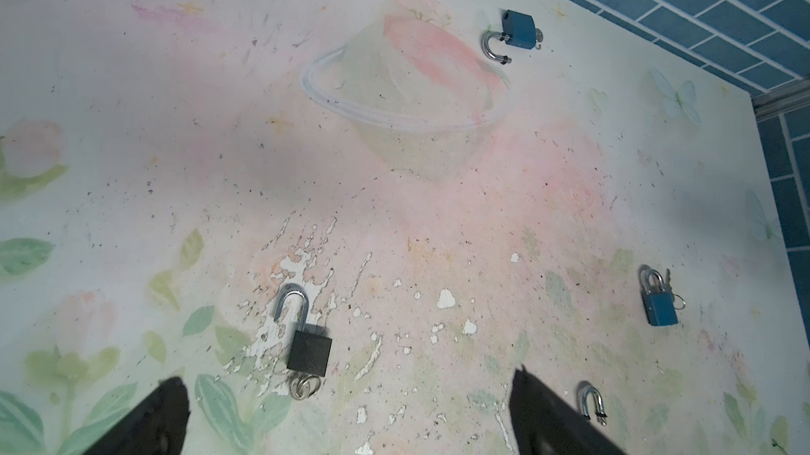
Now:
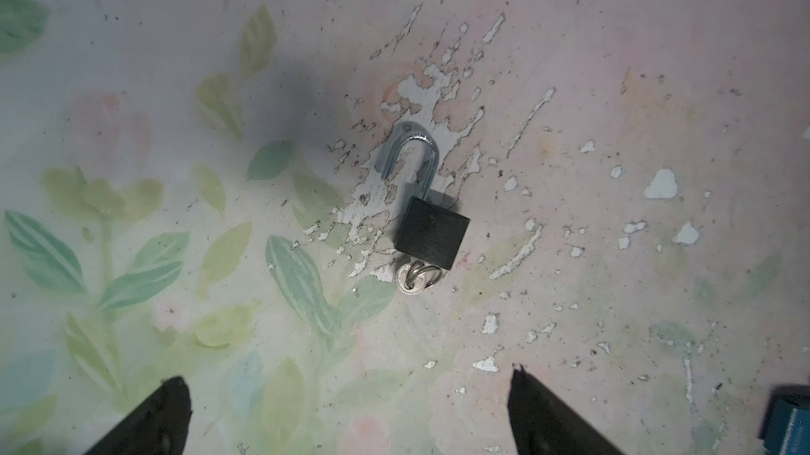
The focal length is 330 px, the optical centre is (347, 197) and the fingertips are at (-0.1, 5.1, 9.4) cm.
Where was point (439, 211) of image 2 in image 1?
[312, 337]
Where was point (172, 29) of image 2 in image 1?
[136, 247]
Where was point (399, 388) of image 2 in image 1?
out of view
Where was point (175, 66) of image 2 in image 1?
[136, 268]
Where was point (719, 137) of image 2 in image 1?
[468, 267]
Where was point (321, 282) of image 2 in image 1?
[237, 405]
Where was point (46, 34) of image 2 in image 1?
[50, 259]
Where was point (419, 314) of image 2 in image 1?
[310, 417]
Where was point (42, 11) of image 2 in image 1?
[49, 246]
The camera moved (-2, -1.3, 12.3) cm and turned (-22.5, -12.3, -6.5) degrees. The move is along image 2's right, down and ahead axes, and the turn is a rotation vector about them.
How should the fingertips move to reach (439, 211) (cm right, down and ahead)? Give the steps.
In image 1: (312, 337)
Lens distortion: small
Corrected for the turn = (312, 337) rotated by (22.5, 12.3, 6.5) degrees = (376, 199)
Disparity in x = 376 − 439 = -63 px
Pixels from centre = 376 − 347 = 29 px
Depth = (focal length × move right − pixels from centre × move ahead) / disparity = (330 × (-2) − 29 × 12.3) / (-63) = (-660 − 356.7) / (-63) = -1016.7 / (-63) = 16.1 cm
Right of the camera = (x − centre x) × depth / focal length = (439 − 347) × 16.1 / 330 = 4.5 cm
Down from the camera = (y − centre y) × depth / focal length = (211 − 197) × 16.1 / 330 = 0.7 cm
Offset = (right, down, depth) − fingertips = (4.5, 0.7, 16.1) − (-0.1, 5.1, 9.4) = (4.6, -4.4, 6.7) cm
Would the fingertips close on that exact spot? no
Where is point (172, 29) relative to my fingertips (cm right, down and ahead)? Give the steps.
In image 1: (136, 247)
Lens distortion: small, but non-square pixels can throw off triangulation
Depth by eye ≈ 15.7 cm
Right of the camera ≈ -8.3 cm
Down from the camera ≈ -7.5 cm
Offset = (right, down, depth) − fingertips = (-8.3, -7.5, 15.7) − (-0.1, 5.1, 9.4) = (-8.2, -12.6, 6.3) cm
Would the fingertips close on that exact spot? no
